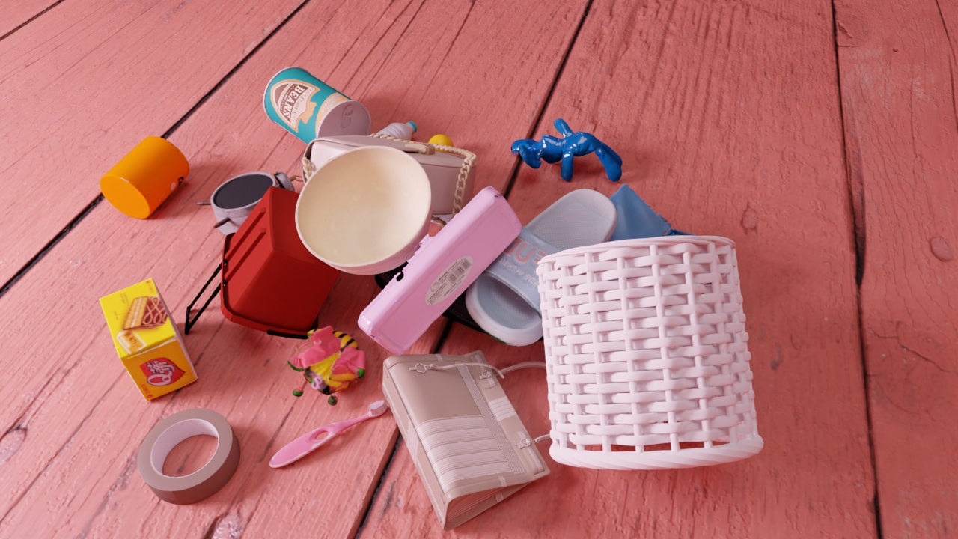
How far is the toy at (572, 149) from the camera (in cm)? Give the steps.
Opposite edges: (512, 145), (621, 175)
Actual size ≈ 16.8 cm
Size in pixels = √((621 - 512)² + (175 - 145)²) = 113 px
Focal length ≈ 690 px
Distance from the camera = focal length × actual size / size in pixels = 690 × 16.8 / 113 = 102.6 cm
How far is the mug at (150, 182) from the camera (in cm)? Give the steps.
Opposite edges: (114, 207), (175, 146)
Actual size ≈ 12.6 cm
Size in pixels = √((175 - 114)² + (207 - 146)²) = 86 px
Distance from the camera = focal length × actual size / size in pixels = 690 × 12.6 / 86 = 101.1 cm
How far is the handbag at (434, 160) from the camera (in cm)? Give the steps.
Opposite edges: (303, 154), (472, 188)
Actual size ≈ 22.8 cm
Size in pixels = √((472 - 303)² + (188 - 154)²) = 172 px
Distance from the camera = focal length × actual size / size in pixels = 690 × 22.8 / 172 = 91.5 cm
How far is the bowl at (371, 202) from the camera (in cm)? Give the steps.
Opposite edges: (295, 213), (431, 213)
Actual size ≈ 15.1 cm
Size in pixels = 431 - 295 = 136 px
Distance from the camera = focal length × actual size / size in pixels = 690 × 15.1 / 136 = 76.6 cm
